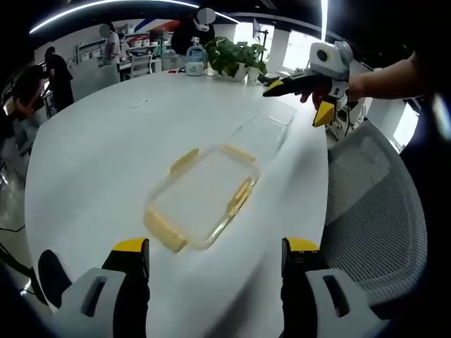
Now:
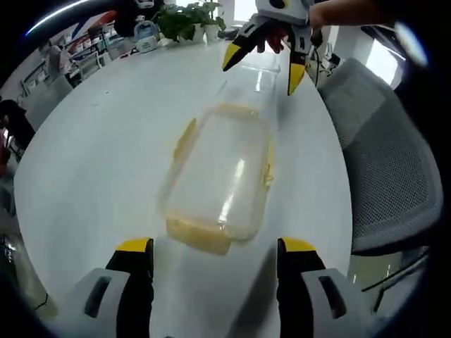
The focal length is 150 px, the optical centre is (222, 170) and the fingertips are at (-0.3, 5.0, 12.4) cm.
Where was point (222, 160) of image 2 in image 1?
[206, 187]
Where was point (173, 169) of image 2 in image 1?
[166, 180]
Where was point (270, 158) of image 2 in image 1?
[238, 195]
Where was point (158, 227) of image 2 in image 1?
[138, 212]
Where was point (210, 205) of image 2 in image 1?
[183, 214]
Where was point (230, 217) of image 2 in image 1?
[193, 227]
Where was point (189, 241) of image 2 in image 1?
[155, 232]
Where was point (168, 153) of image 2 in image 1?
[168, 166]
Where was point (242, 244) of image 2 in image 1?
[193, 251]
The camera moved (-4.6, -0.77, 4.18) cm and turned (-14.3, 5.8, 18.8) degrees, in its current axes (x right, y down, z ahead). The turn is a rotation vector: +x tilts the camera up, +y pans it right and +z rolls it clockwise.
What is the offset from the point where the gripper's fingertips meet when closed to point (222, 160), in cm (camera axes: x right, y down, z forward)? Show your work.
Same point in image 1: (206, 187)
Lens distortion: small
Corrected for the turn = (206, 187) rotated by (14.3, -5.8, -18.8) degrees = (191, 157)
Parallax in x = 191 - 222 = -31 px
Pixels from centre = 191 - 222 = -31 px
Depth = (focal length * move right - pixels from centre * move ahead) / parallax = (150 * (-4.6) - (-31) * 4.18) / (-31) = (-690 - (-129.58)) / (-31) = -560.42 / (-31) = 18.1 cm
Right of the camera = (x - centre x) * depth / focal length = (222 - 222) * 18.1 / 150 = 0.0 cm
Down from the camera = (y - centre y) * depth / focal length = (160 - 170) * 18.1 / 150 = -1.2 cm
Offset = (right, down, depth) - fingertips = (0.0, -1.2, 18.1) - (-0.3, 5.0, 12.4) = (0.3, -6.2, 5.7) cm
Between the fingers? no
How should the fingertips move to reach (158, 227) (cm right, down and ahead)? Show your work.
Same point in image 1: (138, 212)
Lens distortion: too large to triangulate
Estimated depth: about 13.8 cm
Right of the camera: about -6.7 cm
Down from the camera: about 5.9 cm
Offset = (right, down, depth) - fingertips = (-6.7, 5.9, 13.8) - (-0.3, 5.0, 12.4) = (-6.4, 0.9, 1.4) cm
Between the fingers? no
